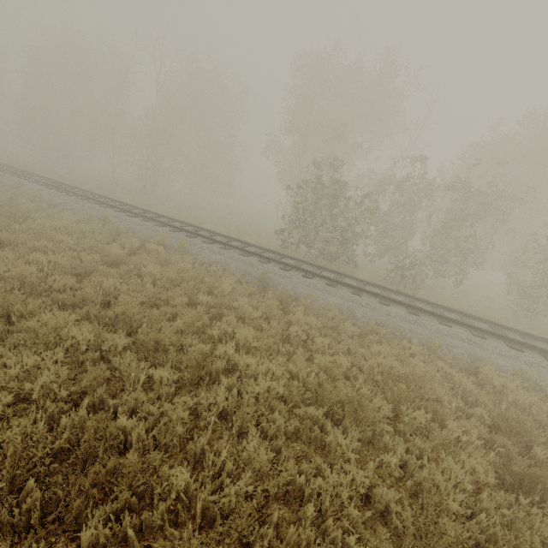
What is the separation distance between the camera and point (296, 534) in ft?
9.00

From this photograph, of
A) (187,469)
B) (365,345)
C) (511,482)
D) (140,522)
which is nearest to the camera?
(140,522)

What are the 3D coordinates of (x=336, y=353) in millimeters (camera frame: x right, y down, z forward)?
(1530, 1925, 6660)

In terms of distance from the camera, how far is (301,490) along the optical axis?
132 inches

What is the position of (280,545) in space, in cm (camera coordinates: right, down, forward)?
(6, 263, 266)

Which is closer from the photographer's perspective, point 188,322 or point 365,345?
point 188,322

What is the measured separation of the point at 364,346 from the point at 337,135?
18.6 metres

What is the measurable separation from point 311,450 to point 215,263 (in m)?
7.89

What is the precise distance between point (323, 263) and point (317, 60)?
784 inches

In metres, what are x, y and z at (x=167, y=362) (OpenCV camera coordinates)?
(-1.92, 1.60, 4.93)

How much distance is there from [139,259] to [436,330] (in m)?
9.82

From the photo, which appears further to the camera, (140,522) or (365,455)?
(365,455)

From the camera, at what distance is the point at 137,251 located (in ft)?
33.3

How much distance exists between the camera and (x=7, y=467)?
2.62 m

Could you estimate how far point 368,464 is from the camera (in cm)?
376

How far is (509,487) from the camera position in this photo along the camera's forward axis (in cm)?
409

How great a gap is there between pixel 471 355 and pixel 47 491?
9.32 m

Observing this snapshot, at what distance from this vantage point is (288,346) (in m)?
6.43

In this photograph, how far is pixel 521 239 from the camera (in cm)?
2277

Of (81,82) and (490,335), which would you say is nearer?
(490,335)

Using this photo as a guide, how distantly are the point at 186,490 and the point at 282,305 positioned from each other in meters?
5.64

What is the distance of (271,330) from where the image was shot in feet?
21.8

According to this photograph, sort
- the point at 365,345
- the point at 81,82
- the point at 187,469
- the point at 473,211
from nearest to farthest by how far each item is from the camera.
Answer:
1. the point at 187,469
2. the point at 365,345
3. the point at 473,211
4. the point at 81,82
